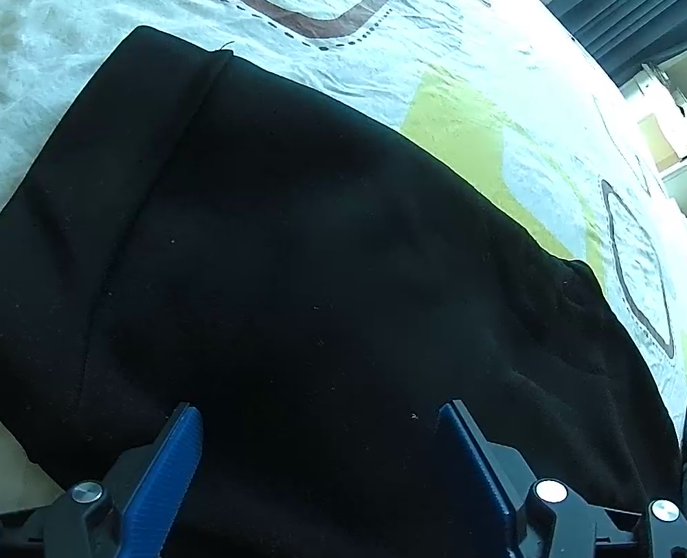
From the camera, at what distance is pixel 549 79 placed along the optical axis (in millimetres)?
575

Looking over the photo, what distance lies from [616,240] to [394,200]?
408mm

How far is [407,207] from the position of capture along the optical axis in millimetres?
172

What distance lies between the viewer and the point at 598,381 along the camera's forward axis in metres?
0.242

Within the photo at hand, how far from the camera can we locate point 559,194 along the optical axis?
0.358 metres

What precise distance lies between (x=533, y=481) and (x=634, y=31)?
337.1 cm

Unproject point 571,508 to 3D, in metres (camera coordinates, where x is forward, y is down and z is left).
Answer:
(0.062, 0.041, -0.043)

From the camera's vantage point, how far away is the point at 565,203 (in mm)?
356

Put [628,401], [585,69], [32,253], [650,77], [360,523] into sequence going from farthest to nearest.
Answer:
[650,77]
[585,69]
[628,401]
[360,523]
[32,253]

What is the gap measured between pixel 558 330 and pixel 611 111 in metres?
1.019

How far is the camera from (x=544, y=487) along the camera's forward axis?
6.8 cm

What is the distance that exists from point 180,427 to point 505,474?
0.073 metres

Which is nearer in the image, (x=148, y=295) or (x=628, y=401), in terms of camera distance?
(x=148, y=295)

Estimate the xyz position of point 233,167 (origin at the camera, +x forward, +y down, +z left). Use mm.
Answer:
(135, -38, 36)

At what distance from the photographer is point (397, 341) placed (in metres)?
0.147

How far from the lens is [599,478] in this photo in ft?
0.653

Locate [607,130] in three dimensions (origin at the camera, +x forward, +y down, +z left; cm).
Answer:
(71.1, -30.8, -54.3)

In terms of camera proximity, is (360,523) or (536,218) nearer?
(360,523)

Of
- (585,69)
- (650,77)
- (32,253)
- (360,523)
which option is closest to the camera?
(32,253)

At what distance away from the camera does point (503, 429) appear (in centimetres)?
17.0

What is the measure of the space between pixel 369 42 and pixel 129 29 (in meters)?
0.173

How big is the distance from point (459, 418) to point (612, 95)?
4.781 ft

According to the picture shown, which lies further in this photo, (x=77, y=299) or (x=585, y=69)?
(x=585, y=69)
